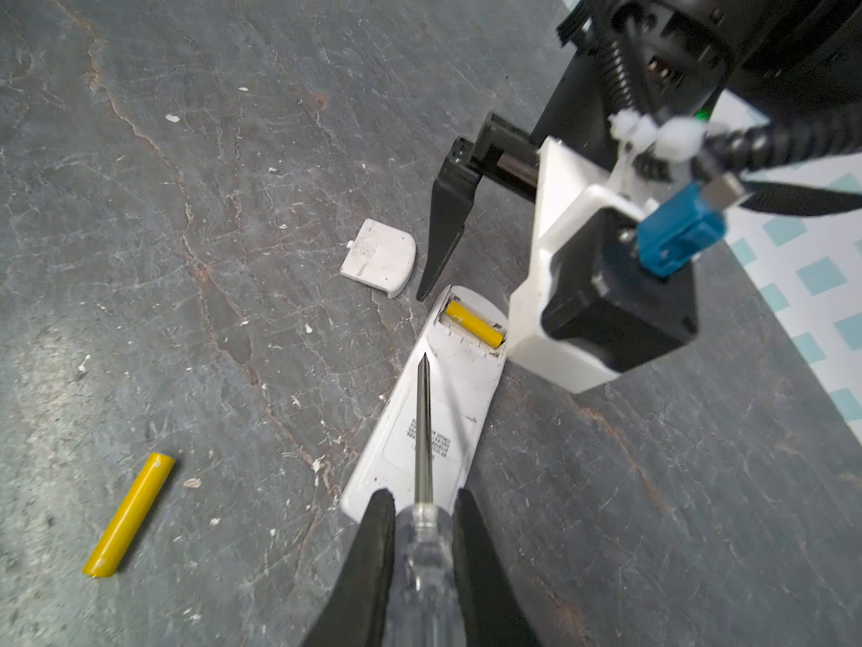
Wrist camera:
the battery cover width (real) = 5 cm
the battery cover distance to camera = 25 cm
